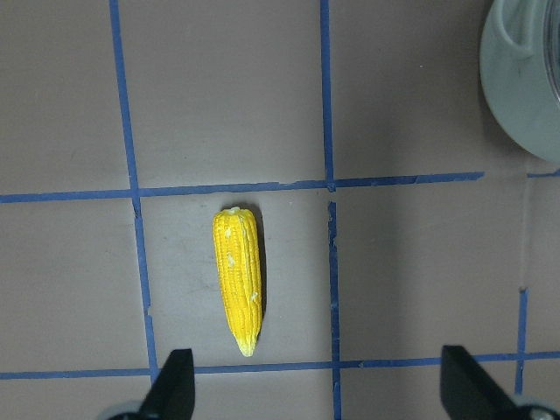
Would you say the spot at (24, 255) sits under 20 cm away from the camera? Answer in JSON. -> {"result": false}
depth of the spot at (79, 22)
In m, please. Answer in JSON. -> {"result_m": 0.462}
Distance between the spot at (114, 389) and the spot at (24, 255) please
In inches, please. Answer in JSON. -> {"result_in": 8.4}
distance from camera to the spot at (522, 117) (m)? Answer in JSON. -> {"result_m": 0.412}
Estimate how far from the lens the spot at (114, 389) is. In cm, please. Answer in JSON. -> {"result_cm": 54.2}
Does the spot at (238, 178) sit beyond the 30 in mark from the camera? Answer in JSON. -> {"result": false}
